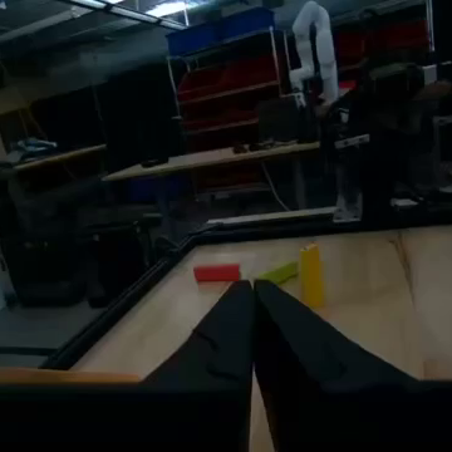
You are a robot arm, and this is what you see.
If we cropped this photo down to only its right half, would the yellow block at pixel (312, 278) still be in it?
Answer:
Yes.
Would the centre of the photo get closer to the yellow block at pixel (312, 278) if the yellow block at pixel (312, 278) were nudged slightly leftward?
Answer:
Yes.
